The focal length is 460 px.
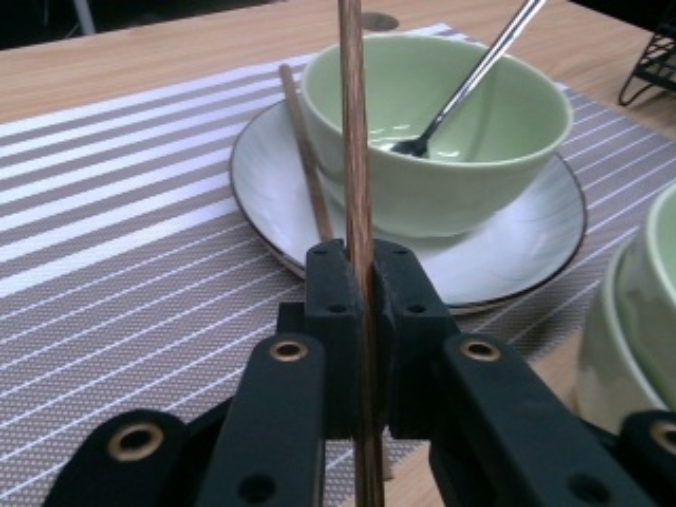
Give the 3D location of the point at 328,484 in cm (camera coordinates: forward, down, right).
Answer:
(16.0, 8.1, -0.3)

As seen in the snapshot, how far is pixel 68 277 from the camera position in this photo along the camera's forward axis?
208 mm

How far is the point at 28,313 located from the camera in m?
0.193

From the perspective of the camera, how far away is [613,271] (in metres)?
0.154

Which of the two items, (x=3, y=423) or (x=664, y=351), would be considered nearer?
(x=664, y=351)

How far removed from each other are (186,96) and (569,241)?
0.874 feet

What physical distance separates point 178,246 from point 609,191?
0.855 ft

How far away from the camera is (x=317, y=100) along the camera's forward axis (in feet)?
0.740

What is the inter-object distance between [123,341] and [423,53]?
21.1 centimetres

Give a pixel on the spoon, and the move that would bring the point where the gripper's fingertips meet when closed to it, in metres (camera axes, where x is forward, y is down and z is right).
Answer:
[470, 81], offset (0.130, -0.098, 0.066)

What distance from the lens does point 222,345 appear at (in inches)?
7.59

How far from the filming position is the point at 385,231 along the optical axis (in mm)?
224

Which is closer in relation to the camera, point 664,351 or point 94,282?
point 664,351

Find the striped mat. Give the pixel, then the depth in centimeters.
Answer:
[74, 212], 23.7 centimeters

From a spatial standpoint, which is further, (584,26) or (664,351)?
(584,26)

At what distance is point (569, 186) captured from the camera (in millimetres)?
242

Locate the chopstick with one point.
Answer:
(351, 127)

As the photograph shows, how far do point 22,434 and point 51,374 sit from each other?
0.024 m

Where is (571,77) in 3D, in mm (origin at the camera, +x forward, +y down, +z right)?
(405, -152, 200)

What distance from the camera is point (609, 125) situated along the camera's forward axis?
1.151 feet
